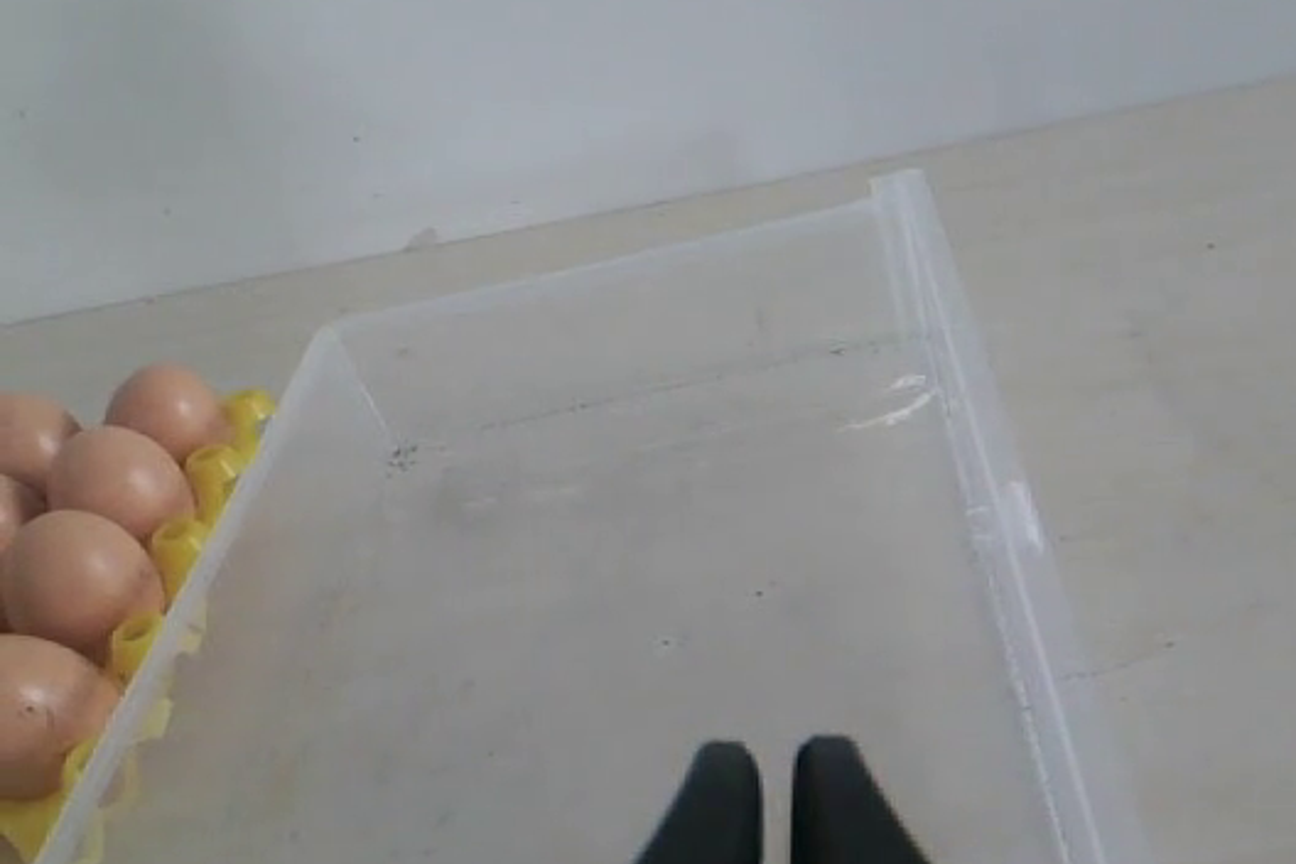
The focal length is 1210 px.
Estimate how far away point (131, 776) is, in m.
0.356
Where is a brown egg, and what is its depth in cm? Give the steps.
Location: (57, 700)
Edge pixels: (58, 646), (58, 784)
Size in pixels = 784 − 646 = 138 px
Actual size ≈ 3.9 cm
Depth = focal length × actual size / size in pixels = 1210 × 3.9 / 138 = 34.2 cm
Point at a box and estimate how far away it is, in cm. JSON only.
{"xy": [558, 528], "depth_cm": 44.6}
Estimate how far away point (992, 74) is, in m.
0.645
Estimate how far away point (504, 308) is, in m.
0.496
